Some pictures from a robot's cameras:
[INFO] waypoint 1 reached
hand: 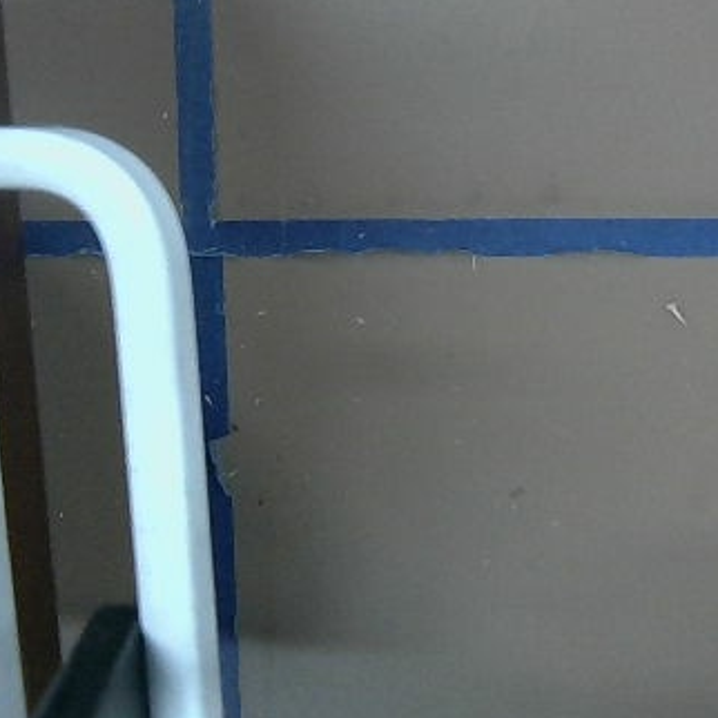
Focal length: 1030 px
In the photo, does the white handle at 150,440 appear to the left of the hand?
yes
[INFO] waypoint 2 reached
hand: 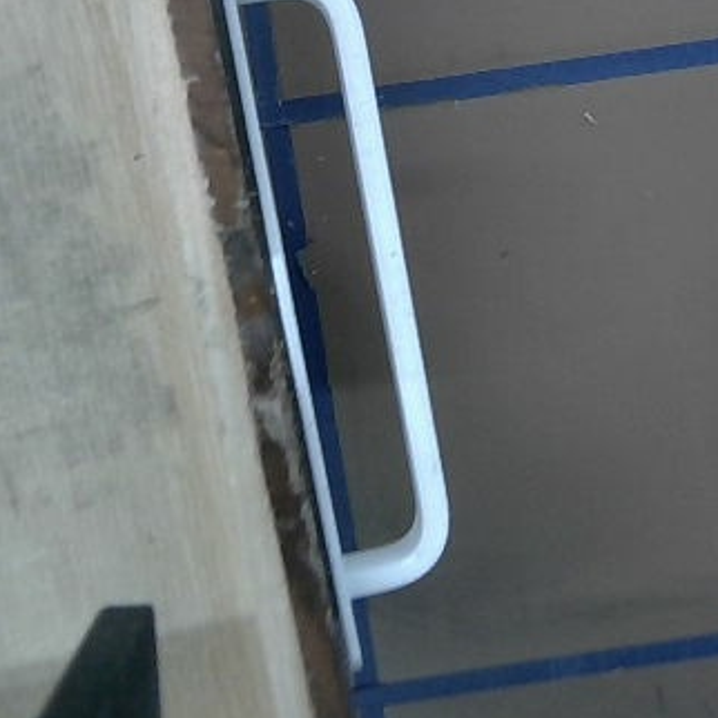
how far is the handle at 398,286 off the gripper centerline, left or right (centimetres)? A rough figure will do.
About 1 centimeter left.
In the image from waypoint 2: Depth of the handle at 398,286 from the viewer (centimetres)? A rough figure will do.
Looks like 28 centimeters.
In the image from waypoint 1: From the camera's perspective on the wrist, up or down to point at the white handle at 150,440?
Up.
